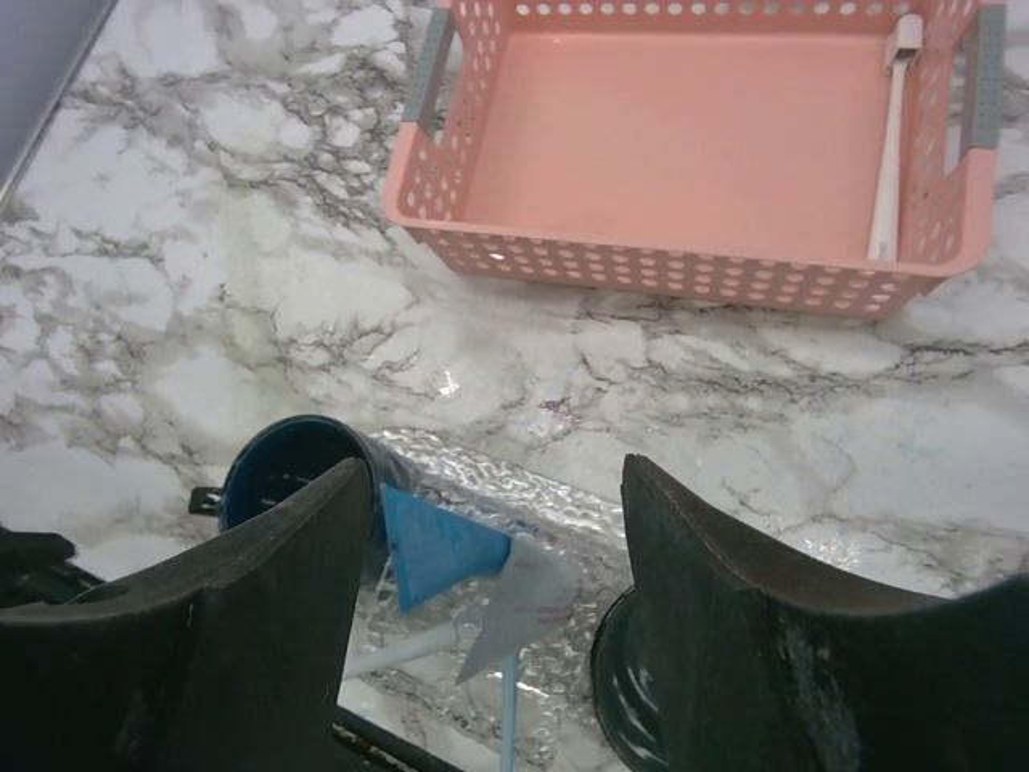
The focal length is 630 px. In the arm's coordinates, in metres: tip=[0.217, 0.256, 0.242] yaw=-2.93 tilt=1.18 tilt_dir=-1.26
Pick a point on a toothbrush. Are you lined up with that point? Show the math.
Toothbrush: pixel (906, 41)
Spot straight below the gripper: (603, 539)
Offset right in the image ≈ 0.196 m
Offset up in the image ≈ 0.278 m
Image right, in the arm's axes = (cos(yaw), sin(yaw)) = (cos(-2.93), sin(-2.93)) = (-0.978, -0.210)
Image up, in the arm's axes = (-sin(yaw), cos(yaw)) = (0.210, -0.978)
Move = offset right × image right + offset up × image up = 0.196 × (-0.978, -0.210) + 0.278 × (0.210, -0.978) = (-0.133, -0.313) m
Goal = tip + move = (0.217, 0.256) + (-0.133, -0.313) = (0.084, -0.057) m
Length of the move = √((-0.133)² + (-0.313)²) = 0.340 m
Lined up (within 0.02 m)? 0.340 ≥ 0.02, so no
